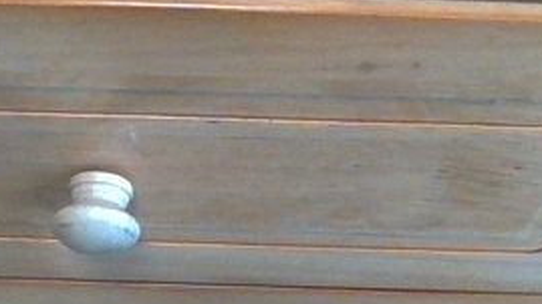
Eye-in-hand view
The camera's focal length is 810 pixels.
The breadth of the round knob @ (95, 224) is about 0.019 m.
